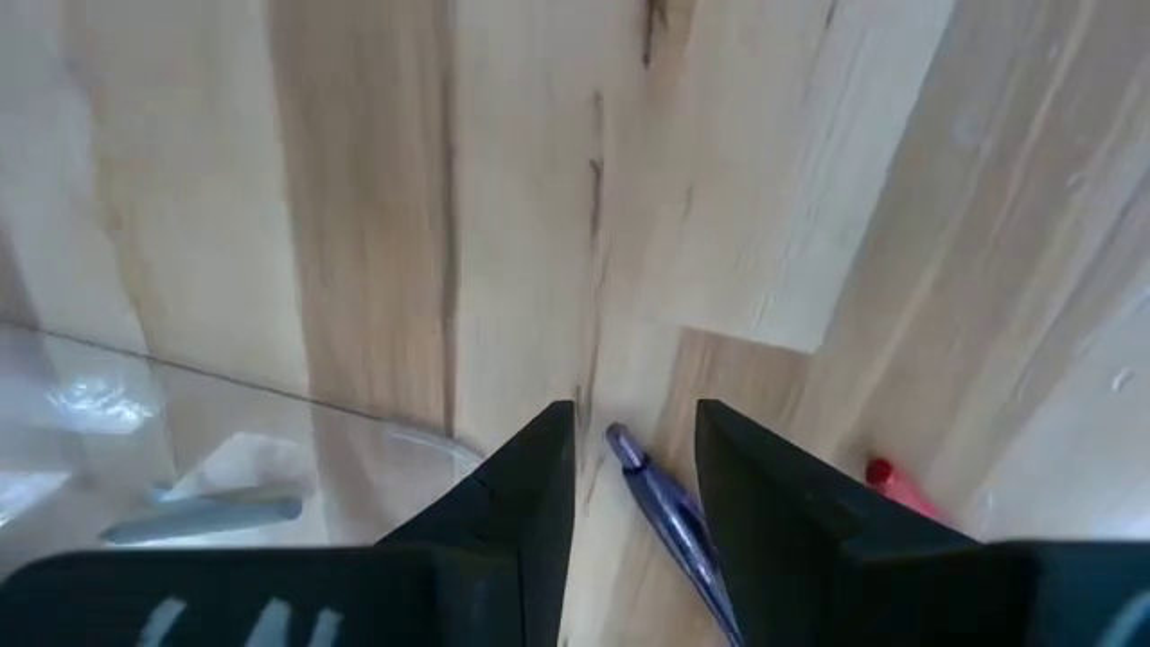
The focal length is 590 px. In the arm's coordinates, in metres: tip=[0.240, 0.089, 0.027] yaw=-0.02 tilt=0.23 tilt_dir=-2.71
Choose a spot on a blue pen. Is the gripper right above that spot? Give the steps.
Blue pen: pixel (669, 522)
Spot straight below the gripper: (661, 332)
Error right in the image ≈ 0.006 m
Error up in the image ≈ -0.054 m
Image right, in the arm's axes = (cos(yaw), sin(yaw)) = (cos(-0.02), sin(-0.02)) = (1.000, -0.020)
Image up, in the arm's axes = (-sin(yaw), cos(yaw)) = (0.020, 1.000)
Move = error right · image right + error up · image up = 0.006 · (1.000, -0.020) + (-0.054) · (0.020, 1.000) = (0.005, -0.054) m
Target = tip + move = (0.240, 0.089) + (0.005, -0.054) = (0.245, 0.035) m
Length of the move = √(0.005² + (-0.054)²) = 0.054 m
Lined up (within 0.02 m)? 0.054 ≥ 0.02, so no
